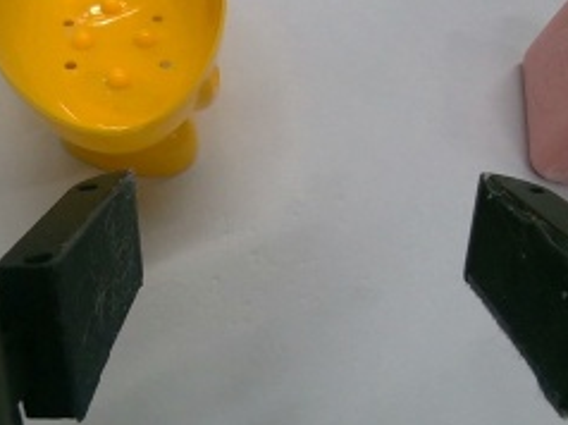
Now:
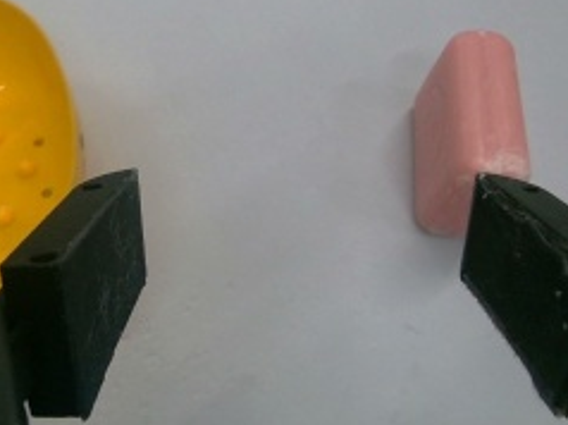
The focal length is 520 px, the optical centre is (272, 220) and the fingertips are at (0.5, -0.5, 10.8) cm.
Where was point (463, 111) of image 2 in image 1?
out of view
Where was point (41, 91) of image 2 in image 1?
out of view
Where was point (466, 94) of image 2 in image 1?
out of view
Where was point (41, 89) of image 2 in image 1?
out of view
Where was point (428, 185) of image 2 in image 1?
[551, 122]
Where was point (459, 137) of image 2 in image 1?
out of view
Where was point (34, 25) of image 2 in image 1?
out of view
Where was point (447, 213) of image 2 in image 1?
out of view
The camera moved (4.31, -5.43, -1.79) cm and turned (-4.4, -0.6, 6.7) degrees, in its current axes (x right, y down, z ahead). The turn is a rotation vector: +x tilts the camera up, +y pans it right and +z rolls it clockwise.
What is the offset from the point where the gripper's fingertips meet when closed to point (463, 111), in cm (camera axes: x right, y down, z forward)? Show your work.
Match in image 1: out of view, so can't triangulate
Depth by eye: about 20.6 cm
Right of the camera = (x - centre x) * depth / focal length = (463 - 272) * 20.6 / 520 = 7.6 cm
Down from the camera = (y - centre y) * depth / focal length = (111 - 220) * 20.6 / 520 = -4.3 cm
From the fingertips = (right, down, depth) - fingertips = (7.6, -4.3, 20.6) - (0.5, -0.5, 10.8) = (7.1, -3.8, 9.8) cm
Would closing now pinch that exact spot? no
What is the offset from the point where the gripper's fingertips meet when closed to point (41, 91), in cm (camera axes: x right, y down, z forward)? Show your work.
Match in image 1: out of view, so can't triangulate
Depth by eye: about 20.9 cm
Right of the camera = (x - centre x) * depth / focal length = (41 - 272) * 20.9 / 520 = -9.3 cm
Down from the camera = (y - centre y) * depth / focal length = (91 - 220) * 20.9 / 520 = -5.2 cm
From the fingertips = (right, down, depth) - fingertips = (-9.3, -5.2, 20.9) - (0.5, -0.5, 10.8) = (-9.8, -4.7, 10.1) cm
Would closing now pinch that exact spot? no
